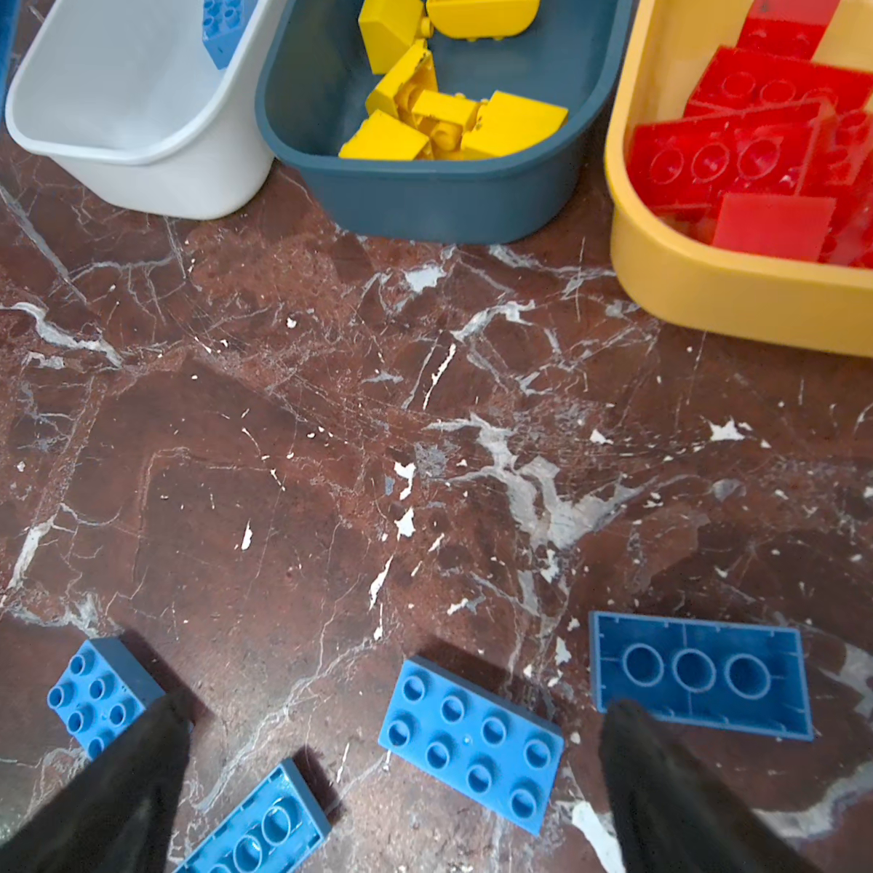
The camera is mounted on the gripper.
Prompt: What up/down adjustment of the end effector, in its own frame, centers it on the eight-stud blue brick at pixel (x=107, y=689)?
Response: The TCP, moving up or down in the gripper frame to center on the eight-stud blue brick at pixel (x=107, y=689), needs to go 4.3 inches down.

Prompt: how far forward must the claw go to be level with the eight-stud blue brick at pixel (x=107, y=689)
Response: Looks like 3.7 inches.

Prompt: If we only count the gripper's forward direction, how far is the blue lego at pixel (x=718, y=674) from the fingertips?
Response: Close to 2.2 inches.

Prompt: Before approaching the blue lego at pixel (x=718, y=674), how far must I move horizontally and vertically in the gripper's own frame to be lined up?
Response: Aligning the claw with the blue lego at pixel (x=718, y=674) in the gripper's own frame takes 4.6 inches to the right and 2.3 inches down.

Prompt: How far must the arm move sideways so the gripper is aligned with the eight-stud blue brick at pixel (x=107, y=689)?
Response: Roughly 4.9 inches to the left.

